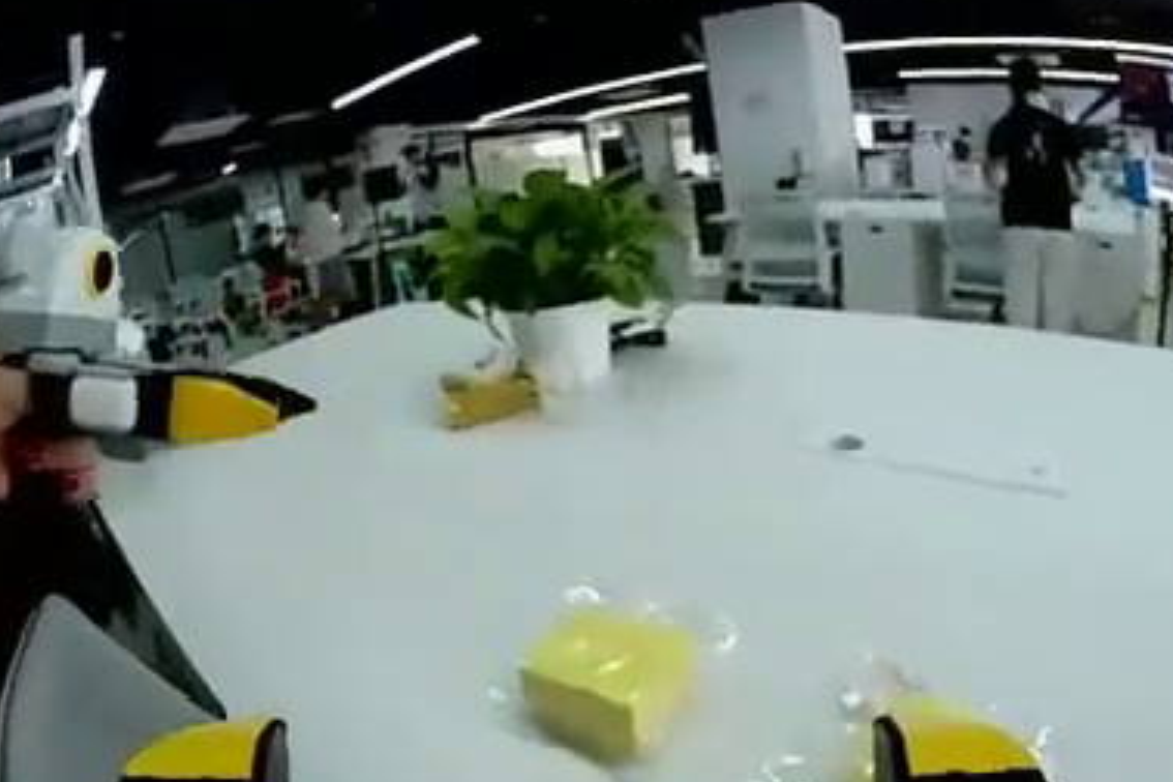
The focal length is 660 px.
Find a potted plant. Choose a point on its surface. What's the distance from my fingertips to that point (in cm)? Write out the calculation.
Where the fingertips would meet: pixel (634, 706), depth ≈ 12.8 cm
Potted plant: pixel (557, 249), depth ≈ 82.3 cm
Forward = object depth - fingertip depth = 82.3 - 12.8 = 69.5 cm
Right of the fingertips ≈ -4.1 cm
Down from the fingertips ≈ -30.1 cm
Total distance = sqrt(forward^2 + right^2 + down^2) = sqrt(69.5^2 + (-4.1)^2 + (-30.1)^2) = 75.8 cm
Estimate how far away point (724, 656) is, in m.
0.412
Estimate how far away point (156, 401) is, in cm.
25.3
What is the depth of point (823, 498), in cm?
57.7
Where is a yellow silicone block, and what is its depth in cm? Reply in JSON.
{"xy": [606, 681], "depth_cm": 35.3}
